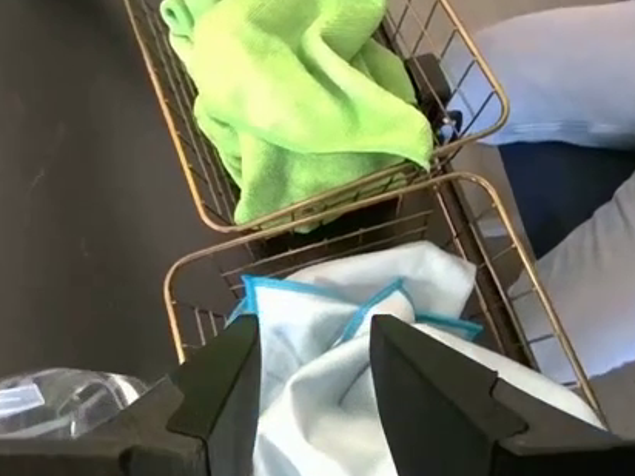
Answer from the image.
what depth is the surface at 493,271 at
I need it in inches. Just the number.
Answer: 16.9
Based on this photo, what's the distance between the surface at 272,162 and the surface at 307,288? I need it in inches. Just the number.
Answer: 3.8
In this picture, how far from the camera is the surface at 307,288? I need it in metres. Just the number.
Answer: 0.336
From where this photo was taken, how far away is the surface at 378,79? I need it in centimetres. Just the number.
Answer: 42.1
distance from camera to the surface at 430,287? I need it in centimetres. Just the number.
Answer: 34.3
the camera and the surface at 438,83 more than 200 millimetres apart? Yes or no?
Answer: yes
